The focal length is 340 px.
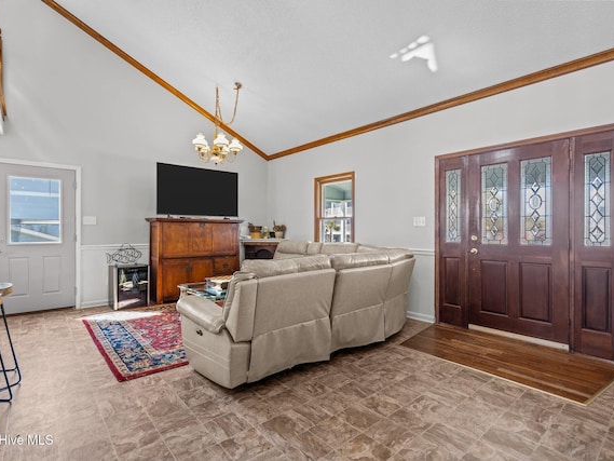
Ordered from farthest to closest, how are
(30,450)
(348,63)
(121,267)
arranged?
(121,267), (348,63), (30,450)

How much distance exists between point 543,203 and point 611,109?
974 millimetres

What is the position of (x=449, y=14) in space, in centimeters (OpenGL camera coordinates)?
(131, 199, -320)

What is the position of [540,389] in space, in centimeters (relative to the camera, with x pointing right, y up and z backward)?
(175, -119, -263)

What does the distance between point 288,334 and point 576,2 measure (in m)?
3.54

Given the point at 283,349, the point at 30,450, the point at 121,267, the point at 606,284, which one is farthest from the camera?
the point at 121,267

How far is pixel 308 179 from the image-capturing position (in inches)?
249

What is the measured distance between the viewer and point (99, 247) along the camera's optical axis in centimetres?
515

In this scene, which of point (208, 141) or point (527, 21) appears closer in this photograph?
point (527, 21)

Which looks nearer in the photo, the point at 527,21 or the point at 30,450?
the point at 30,450

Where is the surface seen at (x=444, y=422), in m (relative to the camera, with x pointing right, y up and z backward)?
(0.85, -1.20, -2.16)

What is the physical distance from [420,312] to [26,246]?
539 cm

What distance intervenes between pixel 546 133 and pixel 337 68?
242 centimetres

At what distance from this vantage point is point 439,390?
2.59 m

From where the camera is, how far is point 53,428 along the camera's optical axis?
2042 mm

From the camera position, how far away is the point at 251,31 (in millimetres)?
4131

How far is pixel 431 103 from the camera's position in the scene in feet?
14.5

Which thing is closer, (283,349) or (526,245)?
(283,349)

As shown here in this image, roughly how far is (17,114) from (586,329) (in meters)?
7.08

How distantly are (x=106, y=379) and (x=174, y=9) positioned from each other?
13.5 feet

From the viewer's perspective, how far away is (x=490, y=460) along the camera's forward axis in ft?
5.99

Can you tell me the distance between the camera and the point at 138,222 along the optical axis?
5.51m

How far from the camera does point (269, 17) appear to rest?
12.6 ft
